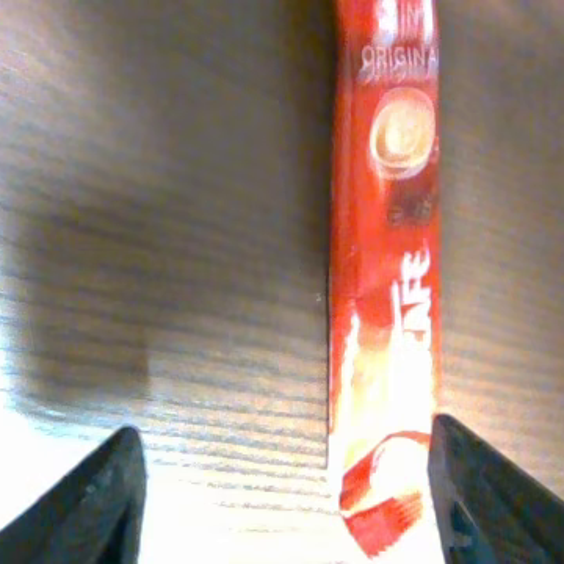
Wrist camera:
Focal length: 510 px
- left or right to line up w/ the packet at column 384, row 185?
- right
- in gripper-cam coordinates, is the packet at column 384, row 185 an up move or a down move?
- up
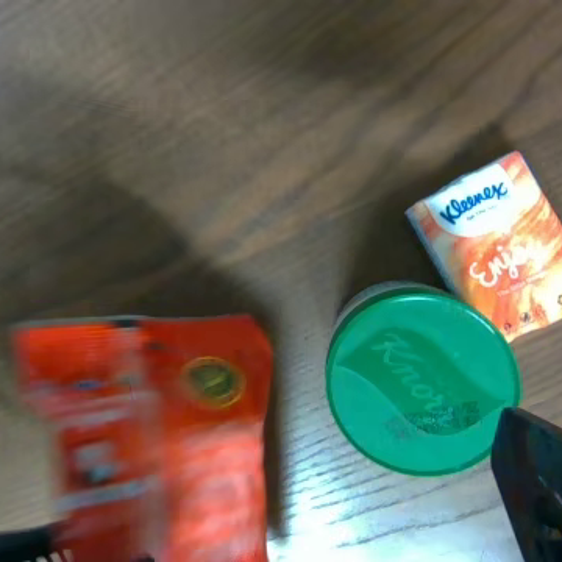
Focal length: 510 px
- left or right to line up w/ the package at column 490, row 233?
- right
